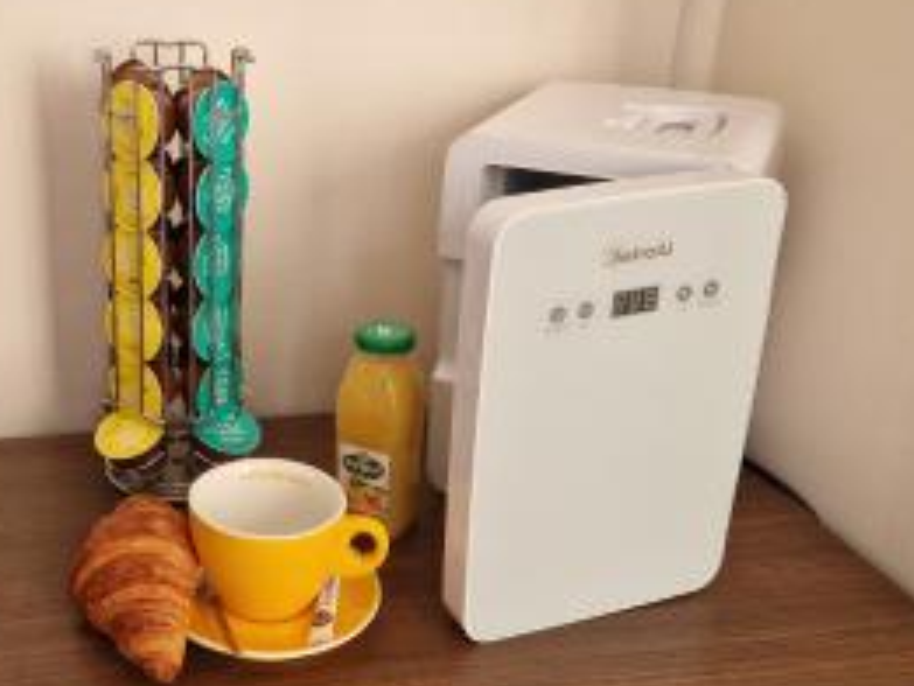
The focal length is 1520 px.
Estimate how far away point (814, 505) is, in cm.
95.1
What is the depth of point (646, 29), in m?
1.06
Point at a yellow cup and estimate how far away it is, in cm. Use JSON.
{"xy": [278, 537], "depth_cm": 78.9}
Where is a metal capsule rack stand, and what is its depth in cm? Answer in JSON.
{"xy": [173, 264], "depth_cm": 92.4}
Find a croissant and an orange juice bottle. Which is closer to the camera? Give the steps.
Croissant: at (141, 582), depth ≈ 78.4 cm
Orange juice bottle: at (383, 425), depth ≈ 90.1 cm
Compare the depths: 78.4 < 90.1
Answer: croissant
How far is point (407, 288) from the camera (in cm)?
109.0
